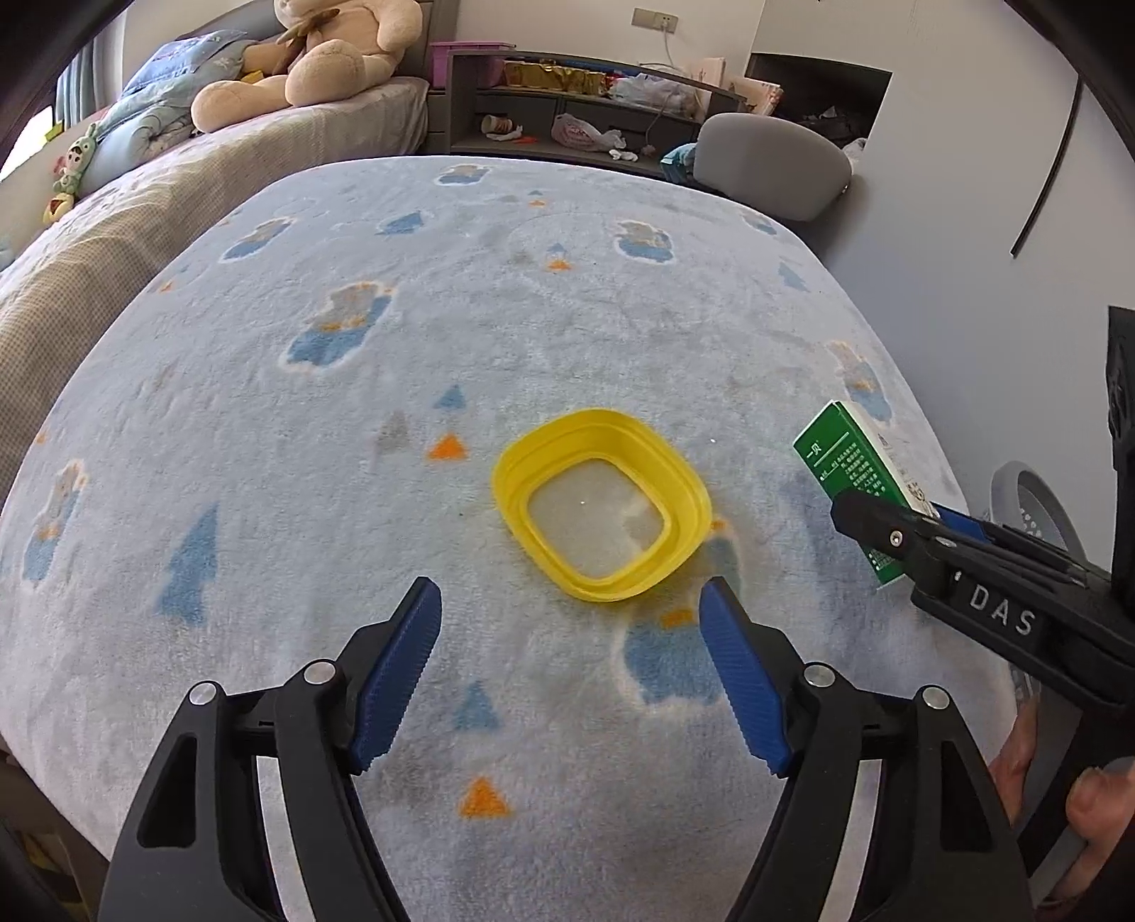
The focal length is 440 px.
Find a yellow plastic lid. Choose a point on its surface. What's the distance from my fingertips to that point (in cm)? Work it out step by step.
Where the fingertips would meet: at (569, 598), depth ≈ 13.1 cm
Yellow plastic lid: at (612, 437), depth ≈ 17.6 cm
Ahead = object depth - fingertip depth = 17.6 - 13.1 = 4.5 cm
Right of the fingertips ≈ 1.7 cm
Down from the fingertips ≈ -5.4 cm
Total distance = √(ahead² + right² + down²) = √(4.5² + 1.7² + (-5.4)²) = 7.2 cm
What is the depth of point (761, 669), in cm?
7.7
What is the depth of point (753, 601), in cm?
15.5
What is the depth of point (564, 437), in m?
0.168
